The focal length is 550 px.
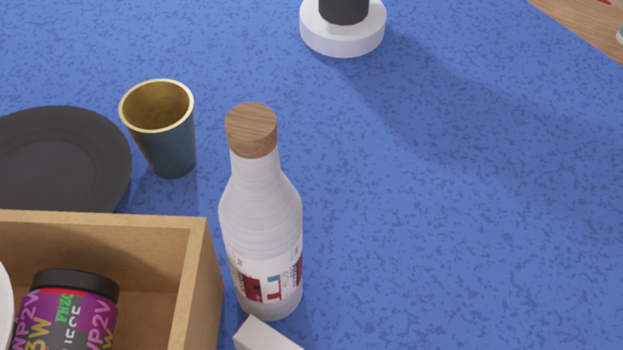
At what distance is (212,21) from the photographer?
730 millimetres

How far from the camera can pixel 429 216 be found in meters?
0.56

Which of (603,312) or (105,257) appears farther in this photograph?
(603,312)

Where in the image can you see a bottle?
(261, 217)

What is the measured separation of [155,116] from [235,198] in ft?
0.81

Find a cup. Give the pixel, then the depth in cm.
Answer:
(160, 112), 56.8 cm

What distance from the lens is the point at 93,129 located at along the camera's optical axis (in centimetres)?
60.0

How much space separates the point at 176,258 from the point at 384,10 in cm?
42.1

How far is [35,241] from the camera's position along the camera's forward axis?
429 mm

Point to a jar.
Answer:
[67,312]

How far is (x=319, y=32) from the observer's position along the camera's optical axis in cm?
66.9

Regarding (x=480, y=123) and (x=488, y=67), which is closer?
(x=480, y=123)

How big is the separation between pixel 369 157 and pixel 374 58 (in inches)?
6.21

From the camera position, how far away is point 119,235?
0.42 meters

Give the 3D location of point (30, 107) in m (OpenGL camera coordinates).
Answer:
(-0.311, 0.074, -0.612)

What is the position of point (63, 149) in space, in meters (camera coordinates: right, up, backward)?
(-0.266, 0.027, -0.594)

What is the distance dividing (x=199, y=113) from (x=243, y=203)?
300 millimetres

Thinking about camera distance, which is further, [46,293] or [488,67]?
[488,67]

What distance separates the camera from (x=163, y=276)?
0.47m

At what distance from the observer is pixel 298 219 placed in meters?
0.39
